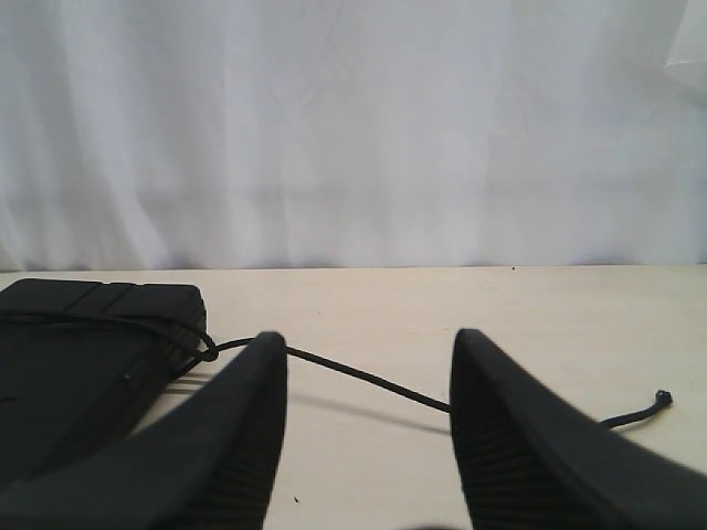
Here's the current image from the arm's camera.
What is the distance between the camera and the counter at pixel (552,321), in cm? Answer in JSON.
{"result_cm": 59.6}
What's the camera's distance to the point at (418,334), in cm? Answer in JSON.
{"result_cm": 58.7}
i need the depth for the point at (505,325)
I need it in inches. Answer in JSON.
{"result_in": 23.4}
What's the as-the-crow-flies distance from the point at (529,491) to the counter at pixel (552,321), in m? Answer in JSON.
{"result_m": 0.561}
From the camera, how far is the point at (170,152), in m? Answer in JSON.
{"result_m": 0.708}
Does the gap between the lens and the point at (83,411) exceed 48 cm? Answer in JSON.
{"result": false}
